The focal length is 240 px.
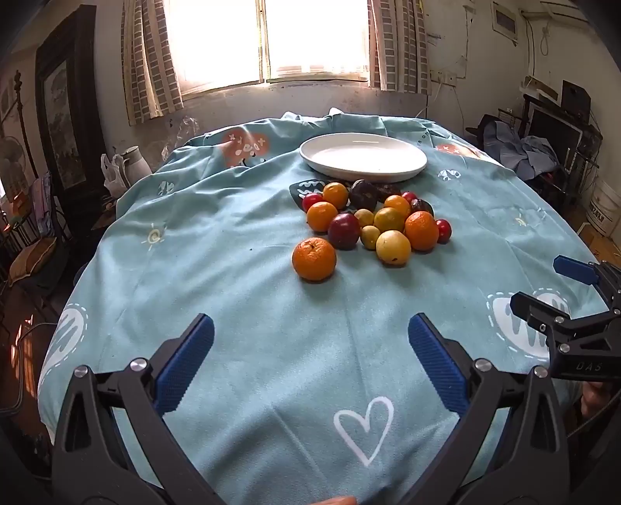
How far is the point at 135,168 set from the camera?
786 mm

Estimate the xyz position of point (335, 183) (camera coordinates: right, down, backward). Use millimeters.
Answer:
(35, -88, -329)

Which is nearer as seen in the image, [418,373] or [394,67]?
[418,373]

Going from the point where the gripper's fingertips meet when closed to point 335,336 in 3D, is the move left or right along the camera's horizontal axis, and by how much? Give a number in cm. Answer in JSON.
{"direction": "right", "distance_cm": 2.1}

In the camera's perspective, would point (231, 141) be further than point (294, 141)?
No

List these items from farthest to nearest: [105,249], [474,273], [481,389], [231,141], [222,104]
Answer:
[222,104] > [231,141] > [105,249] > [474,273] > [481,389]

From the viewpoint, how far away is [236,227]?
0.305 m

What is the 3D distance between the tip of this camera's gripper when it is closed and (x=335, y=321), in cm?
8.0

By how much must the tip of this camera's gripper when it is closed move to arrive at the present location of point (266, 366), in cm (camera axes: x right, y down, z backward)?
(-3.4, 6.1, -4.0)

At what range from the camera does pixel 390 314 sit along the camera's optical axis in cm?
20.2

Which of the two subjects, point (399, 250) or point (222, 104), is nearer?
point (399, 250)

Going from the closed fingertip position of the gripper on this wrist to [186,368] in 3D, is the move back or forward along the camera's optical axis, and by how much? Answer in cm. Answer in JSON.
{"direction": "back", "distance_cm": 5.5}

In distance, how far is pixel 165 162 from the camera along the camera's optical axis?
557mm

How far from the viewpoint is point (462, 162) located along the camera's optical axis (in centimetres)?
42.4

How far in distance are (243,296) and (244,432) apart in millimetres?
132

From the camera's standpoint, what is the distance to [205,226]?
312 mm

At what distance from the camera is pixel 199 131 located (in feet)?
3.648

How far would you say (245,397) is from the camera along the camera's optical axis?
0.147 meters

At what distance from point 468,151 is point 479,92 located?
1.071 metres

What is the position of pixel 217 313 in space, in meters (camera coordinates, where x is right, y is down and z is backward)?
(-0.089, 0.064, -0.210)

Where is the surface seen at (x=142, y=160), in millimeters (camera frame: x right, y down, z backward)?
(-751, -384, -820)

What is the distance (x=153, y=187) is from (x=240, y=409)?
43.9 cm

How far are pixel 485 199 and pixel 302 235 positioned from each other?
0.334 m

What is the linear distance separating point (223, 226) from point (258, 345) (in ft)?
0.583

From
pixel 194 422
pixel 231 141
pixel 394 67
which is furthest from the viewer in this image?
pixel 394 67

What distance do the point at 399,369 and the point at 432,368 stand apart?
0.304 ft

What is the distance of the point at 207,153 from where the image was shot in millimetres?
434
